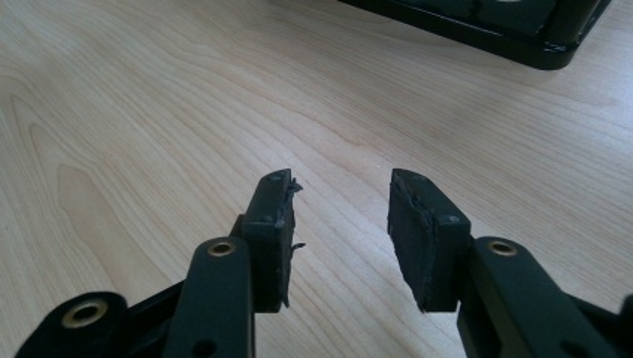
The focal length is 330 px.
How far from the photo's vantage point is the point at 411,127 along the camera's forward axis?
17.6cm

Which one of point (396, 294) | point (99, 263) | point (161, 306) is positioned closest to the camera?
point (161, 306)

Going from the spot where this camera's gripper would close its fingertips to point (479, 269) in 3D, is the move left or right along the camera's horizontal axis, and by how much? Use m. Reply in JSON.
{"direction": "right", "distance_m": 0.024}

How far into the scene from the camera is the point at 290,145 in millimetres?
185

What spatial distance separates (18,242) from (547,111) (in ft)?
0.991

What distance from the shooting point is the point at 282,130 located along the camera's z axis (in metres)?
0.192

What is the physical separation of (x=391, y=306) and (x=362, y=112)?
106 millimetres

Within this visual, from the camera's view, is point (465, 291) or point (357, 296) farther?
point (357, 296)

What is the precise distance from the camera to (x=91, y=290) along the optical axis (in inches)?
6.47

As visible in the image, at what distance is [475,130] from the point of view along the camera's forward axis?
16.8 cm

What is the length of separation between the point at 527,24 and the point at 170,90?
0.746 feet

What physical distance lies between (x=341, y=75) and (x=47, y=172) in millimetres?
203

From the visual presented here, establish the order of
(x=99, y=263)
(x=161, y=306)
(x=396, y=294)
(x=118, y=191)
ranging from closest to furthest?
(x=161, y=306)
(x=396, y=294)
(x=99, y=263)
(x=118, y=191)

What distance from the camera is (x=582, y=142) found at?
0.154 meters

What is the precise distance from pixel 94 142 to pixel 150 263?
0.107 metres

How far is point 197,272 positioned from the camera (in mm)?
63

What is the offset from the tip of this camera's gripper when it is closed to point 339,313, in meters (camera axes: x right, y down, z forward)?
(0.001, 0.051, 0.025)

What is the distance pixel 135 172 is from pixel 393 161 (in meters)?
0.153

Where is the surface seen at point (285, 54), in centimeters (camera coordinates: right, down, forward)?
(-2.1, -8.6, 22.4)

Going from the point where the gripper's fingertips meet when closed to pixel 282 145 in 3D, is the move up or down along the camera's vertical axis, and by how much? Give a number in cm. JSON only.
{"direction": "up", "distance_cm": 2.6}

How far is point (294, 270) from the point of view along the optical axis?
0.150m

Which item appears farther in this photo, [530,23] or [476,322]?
[530,23]

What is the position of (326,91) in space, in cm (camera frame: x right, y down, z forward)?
(0.6, -5.4, 20.0)

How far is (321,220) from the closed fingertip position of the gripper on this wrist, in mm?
50

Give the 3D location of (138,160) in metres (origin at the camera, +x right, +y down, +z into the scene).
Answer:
(-0.111, -0.011, 0.202)

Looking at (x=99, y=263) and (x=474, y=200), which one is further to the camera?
(x=99, y=263)

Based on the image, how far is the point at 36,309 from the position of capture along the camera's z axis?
165 millimetres
